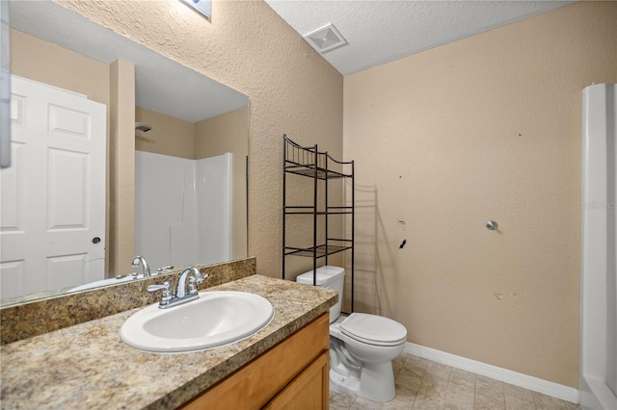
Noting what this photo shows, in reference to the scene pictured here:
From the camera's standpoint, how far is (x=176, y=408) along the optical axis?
548 mm

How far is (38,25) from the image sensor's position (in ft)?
2.64

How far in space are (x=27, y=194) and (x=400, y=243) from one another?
2.12 metres

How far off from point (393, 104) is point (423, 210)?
2.97ft

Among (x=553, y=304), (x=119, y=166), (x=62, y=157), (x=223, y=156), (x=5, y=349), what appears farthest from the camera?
(x=553, y=304)

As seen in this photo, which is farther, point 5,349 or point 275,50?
point 275,50

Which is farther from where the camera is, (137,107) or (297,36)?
(297,36)

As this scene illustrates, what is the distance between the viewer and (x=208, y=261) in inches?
49.6

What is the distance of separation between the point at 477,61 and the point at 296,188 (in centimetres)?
157

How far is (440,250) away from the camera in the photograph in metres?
1.99

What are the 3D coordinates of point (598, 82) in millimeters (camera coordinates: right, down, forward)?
(1702, -722, 1558)

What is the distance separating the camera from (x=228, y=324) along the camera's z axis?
101cm

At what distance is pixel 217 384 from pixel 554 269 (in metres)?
2.02

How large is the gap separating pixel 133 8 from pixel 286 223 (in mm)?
1276

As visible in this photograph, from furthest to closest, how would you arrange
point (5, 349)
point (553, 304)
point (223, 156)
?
point (553, 304)
point (223, 156)
point (5, 349)

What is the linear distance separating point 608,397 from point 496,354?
1.69 ft

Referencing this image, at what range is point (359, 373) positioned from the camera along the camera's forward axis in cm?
175

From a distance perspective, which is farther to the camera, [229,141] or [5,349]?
[229,141]

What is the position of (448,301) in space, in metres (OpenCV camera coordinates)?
(1.04, 0.72, 1.97)

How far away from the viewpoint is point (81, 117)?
0.87 metres

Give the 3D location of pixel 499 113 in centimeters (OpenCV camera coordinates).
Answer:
(131, -63, 181)

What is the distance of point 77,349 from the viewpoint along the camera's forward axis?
0.67 m

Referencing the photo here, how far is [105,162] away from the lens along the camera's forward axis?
0.92 meters
